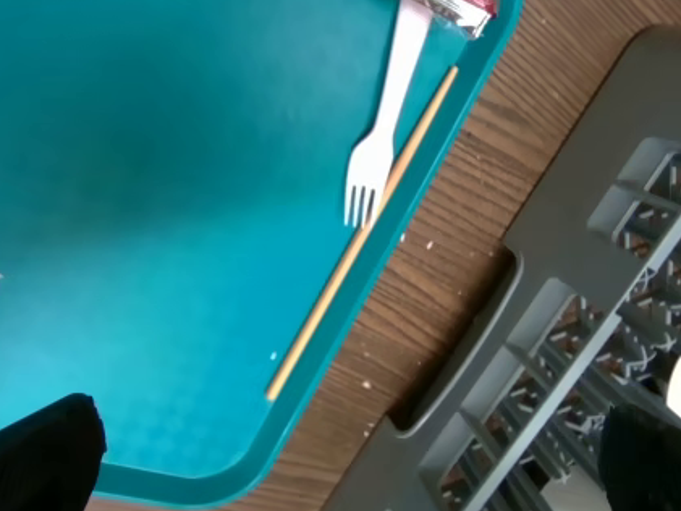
What lateral and vertical jog brings the TCP onto the line toward the teal tray seen at (104, 99) in millimetres? Reply in plain English.

125 mm to the left and 19 mm up, then it's aligned.

If I wanted my jaws lined up with the fork seen at (371, 164), how far would I slide sideways in millimetres? Tell me briefly.

Just about 11 mm to the right.

The fork seen at (371, 164): how far in front of the fingers, along the direction the hand points in millimetres? Answer in a sentence.

That'd be 222 mm.

